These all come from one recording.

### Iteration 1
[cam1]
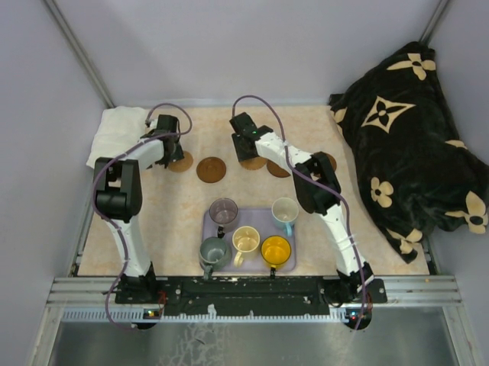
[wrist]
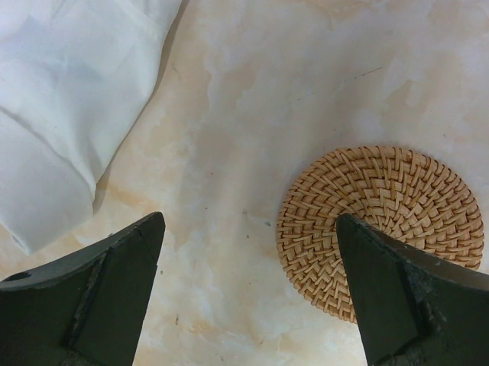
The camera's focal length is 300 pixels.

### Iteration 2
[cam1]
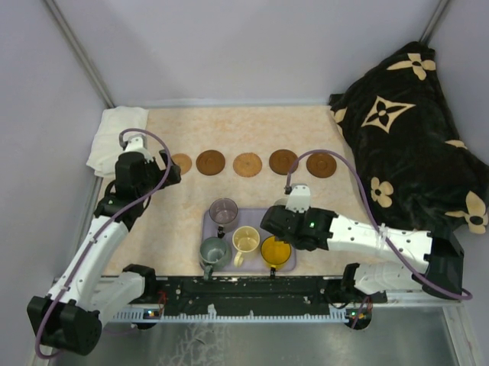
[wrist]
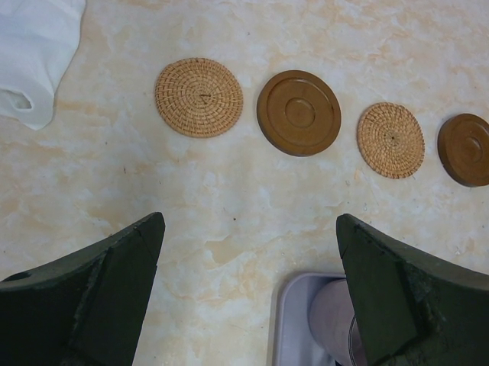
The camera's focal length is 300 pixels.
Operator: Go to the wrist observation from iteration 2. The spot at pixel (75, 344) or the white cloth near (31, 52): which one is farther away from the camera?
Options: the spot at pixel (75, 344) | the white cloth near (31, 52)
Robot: the white cloth near (31, 52)
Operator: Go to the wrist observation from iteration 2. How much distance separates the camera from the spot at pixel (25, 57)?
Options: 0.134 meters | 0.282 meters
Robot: 0.282 meters
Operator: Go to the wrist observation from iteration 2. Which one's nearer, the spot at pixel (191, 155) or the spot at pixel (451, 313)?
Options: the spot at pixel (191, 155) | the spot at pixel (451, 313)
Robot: the spot at pixel (451, 313)
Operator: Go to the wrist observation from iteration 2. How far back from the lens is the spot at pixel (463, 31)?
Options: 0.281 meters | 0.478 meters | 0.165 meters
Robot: 0.478 meters
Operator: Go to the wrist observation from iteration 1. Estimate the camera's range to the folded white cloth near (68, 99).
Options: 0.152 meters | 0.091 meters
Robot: 0.152 meters
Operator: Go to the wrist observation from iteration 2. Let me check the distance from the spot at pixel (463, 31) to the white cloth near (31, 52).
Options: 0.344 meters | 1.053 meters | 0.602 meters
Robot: 0.602 meters
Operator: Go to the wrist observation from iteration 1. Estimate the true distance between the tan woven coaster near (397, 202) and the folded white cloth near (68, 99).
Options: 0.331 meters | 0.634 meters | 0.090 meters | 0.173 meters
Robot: 0.173 meters
